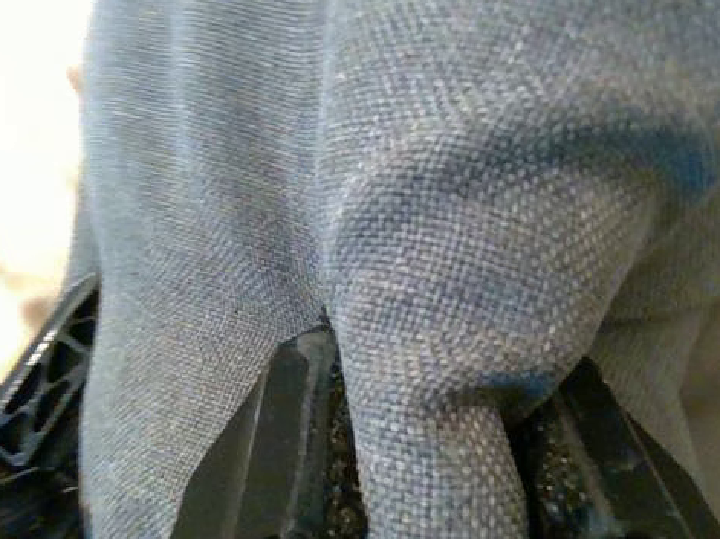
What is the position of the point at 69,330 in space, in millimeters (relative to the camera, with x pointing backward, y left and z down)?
(-151, 72, 15)

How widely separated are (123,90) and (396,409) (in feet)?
0.29

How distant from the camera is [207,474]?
0.06 m

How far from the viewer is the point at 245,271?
4.07 inches

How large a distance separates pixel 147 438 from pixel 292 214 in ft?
0.15

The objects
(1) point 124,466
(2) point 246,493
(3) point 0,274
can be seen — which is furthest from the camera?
(3) point 0,274

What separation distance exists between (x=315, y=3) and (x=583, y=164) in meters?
0.05

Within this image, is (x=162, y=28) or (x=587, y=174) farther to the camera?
(x=162, y=28)

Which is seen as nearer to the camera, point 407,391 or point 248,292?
point 407,391

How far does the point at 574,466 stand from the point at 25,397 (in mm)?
140

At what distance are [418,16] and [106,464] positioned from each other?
90 mm

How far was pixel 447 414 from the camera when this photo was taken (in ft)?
0.20

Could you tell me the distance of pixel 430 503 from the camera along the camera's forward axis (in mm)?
58

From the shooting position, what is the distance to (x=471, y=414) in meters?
0.06

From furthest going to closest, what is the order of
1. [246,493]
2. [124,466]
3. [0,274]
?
[0,274]
[124,466]
[246,493]

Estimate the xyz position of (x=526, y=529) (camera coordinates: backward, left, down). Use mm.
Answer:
(-60, -16, 26)

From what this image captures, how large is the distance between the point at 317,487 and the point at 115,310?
7.2 centimetres

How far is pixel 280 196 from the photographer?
3.96 inches

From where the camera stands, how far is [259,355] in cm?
10.0

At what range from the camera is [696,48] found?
2.43 inches

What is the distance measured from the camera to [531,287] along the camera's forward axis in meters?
0.06

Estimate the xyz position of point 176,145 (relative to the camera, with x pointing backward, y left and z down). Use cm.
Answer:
(-10.9, 3.2, -2.2)

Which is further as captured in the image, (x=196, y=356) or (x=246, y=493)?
(x=196, y=356)
